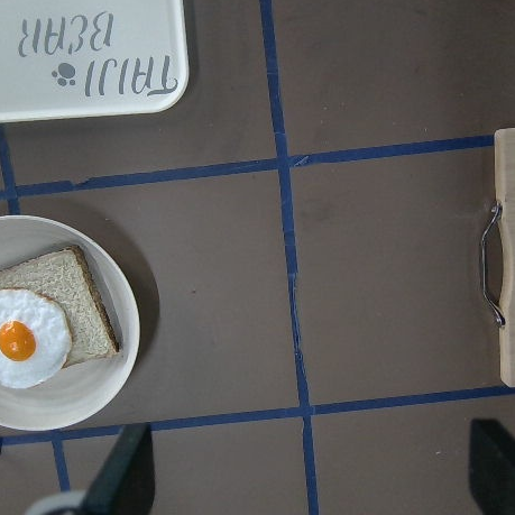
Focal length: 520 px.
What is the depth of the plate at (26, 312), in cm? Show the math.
True size ≈ 19.9 cm
Endpoints: (26, 215), (26, 430)
Size in pixels = 430 - 215 = 215 px
Depth = focal length * true size / size in pixels = 520 * 19.9 / 215 = 48.1 cm
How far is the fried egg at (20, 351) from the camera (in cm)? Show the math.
True size ≈ 9.1 cm
Endpoints: (20, 290), (20, 387)
Size in pixels = 387 - 290 = 97 px
Depth = focal length * true size / size in pixels = 520 * 9.1 / 97 = 48.8 cm
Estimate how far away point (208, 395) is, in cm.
50.3
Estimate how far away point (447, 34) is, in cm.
44.7
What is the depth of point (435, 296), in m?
0.487
